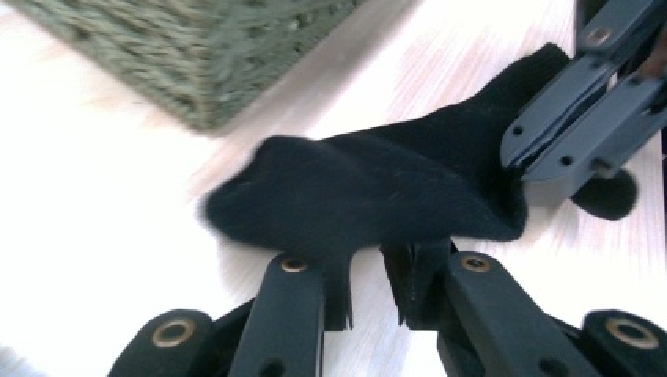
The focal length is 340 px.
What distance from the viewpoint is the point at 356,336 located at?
107 mm

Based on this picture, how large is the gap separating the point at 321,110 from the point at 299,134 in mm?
17

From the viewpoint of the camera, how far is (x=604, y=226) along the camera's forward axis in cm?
16.4

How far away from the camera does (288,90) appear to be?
0.487 feet

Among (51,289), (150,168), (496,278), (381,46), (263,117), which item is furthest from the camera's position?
(381,46)

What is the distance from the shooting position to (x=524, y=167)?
10.6cm

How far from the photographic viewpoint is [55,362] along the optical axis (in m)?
0.084

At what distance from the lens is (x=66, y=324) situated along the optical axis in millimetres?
89

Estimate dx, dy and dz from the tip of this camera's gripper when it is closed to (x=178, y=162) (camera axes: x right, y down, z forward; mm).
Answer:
(-64, -15, 6)

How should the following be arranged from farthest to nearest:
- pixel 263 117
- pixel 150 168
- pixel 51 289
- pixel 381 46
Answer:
pixel 381 46 > pixel 263 117 > pixel 150 168 > pixel 51 289

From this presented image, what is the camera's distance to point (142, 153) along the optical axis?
0.382ft

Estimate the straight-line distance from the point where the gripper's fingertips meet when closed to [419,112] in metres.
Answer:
0.074

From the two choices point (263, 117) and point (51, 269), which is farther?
point (263, 117)

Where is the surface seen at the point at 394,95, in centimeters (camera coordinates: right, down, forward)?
(3.0, -4.5, 16.6)

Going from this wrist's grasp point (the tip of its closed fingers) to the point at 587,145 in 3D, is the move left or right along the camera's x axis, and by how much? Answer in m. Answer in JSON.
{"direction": "right", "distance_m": 0.063}

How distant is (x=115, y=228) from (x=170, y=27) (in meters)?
0.061

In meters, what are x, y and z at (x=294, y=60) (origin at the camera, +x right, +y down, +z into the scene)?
(-0.017, -0.057, 0.152)

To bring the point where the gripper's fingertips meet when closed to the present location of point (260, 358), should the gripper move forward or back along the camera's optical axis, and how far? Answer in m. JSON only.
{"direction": "back", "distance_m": 0.065}

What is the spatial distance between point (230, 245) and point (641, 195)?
0.706 ft

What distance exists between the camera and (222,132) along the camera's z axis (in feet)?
0.423

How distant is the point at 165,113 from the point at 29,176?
45 millimetres

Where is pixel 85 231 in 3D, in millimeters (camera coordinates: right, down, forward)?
(-73, 13, 100)

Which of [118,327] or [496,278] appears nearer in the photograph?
[496,278]

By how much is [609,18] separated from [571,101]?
0.027m

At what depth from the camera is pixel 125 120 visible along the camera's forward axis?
120 mm

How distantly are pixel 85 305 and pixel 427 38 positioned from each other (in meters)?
0.200
